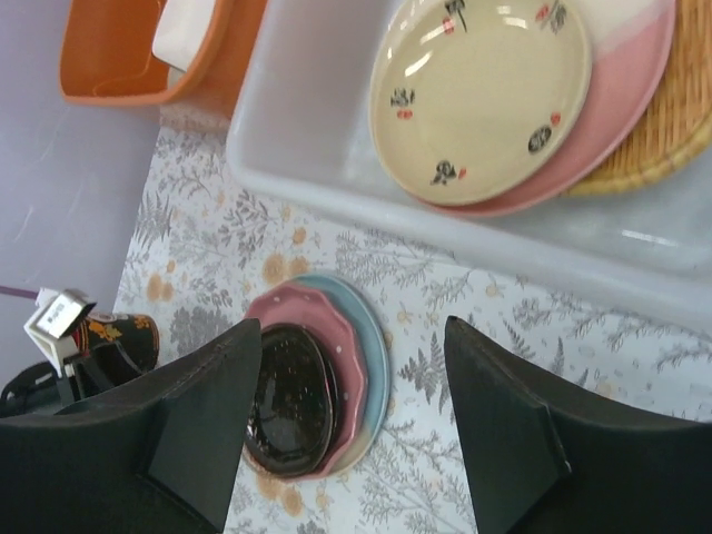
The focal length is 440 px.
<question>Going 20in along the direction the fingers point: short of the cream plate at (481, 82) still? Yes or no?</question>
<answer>No</answer>
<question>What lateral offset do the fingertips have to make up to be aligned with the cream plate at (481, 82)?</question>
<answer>Right: 86mm</answer>
